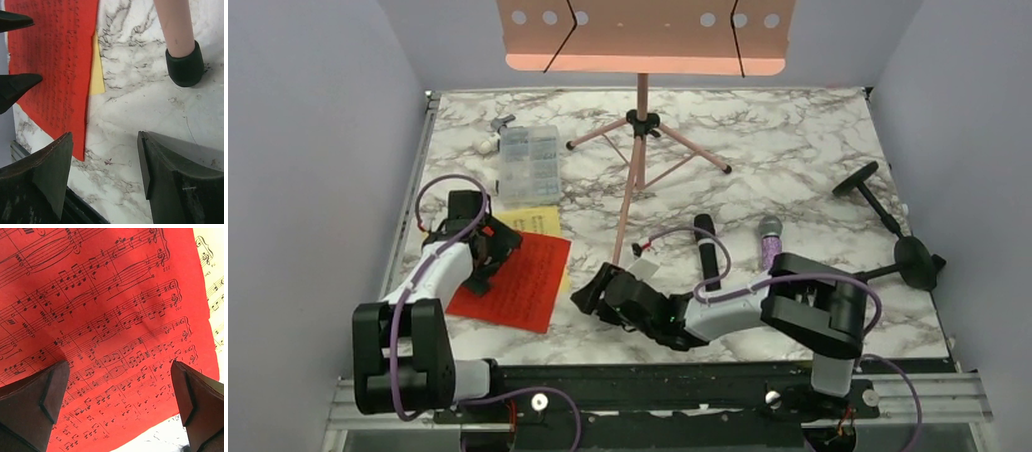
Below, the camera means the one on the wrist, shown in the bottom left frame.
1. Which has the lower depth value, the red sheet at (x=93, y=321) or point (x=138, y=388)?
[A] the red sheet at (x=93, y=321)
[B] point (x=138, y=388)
A
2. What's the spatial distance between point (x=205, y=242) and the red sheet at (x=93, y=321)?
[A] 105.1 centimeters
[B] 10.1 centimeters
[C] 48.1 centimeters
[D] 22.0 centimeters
B
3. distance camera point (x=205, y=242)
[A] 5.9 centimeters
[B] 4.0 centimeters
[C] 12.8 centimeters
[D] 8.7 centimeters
C
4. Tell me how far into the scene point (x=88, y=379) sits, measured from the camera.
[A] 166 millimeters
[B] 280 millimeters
A
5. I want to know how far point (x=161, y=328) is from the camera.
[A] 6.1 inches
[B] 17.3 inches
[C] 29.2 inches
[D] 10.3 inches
A
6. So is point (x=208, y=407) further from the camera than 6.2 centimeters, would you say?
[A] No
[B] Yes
B
